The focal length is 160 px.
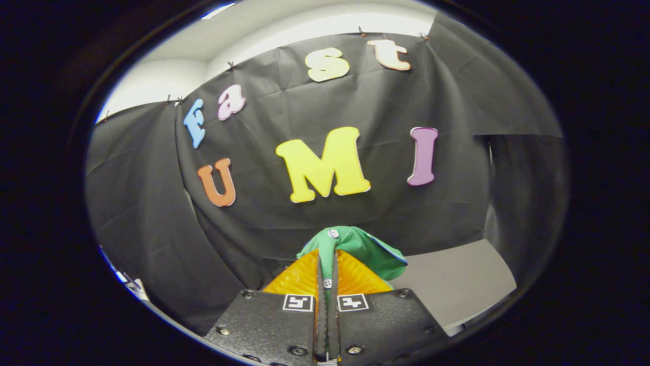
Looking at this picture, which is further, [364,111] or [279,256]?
[279,256]

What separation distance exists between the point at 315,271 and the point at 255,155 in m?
0.727

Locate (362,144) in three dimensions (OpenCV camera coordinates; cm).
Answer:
(13.0, -18.2, 62.4)

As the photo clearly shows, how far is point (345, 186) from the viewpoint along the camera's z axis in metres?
0.682

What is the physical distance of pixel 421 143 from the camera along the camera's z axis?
584 millimetres

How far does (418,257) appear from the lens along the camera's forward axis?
14.10 inches

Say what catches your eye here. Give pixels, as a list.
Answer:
- green garment (363, 249)
- black cloth wall (152, 203)

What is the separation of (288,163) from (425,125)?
0.624 metres

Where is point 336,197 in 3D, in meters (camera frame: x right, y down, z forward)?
(0.031, 0.064, 0.702)

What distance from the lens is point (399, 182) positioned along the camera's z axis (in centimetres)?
64.5

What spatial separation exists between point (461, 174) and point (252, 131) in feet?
3.271

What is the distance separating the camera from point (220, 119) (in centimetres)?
67.8

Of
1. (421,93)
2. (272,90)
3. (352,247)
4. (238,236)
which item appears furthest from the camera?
(238,236)

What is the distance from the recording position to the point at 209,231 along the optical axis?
86.4 centimetres

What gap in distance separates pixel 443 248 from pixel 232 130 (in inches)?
51.76

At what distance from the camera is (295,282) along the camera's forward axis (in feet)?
0.278

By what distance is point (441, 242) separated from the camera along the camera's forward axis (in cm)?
65.4

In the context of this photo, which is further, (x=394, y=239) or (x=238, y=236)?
(x=238, y=236)
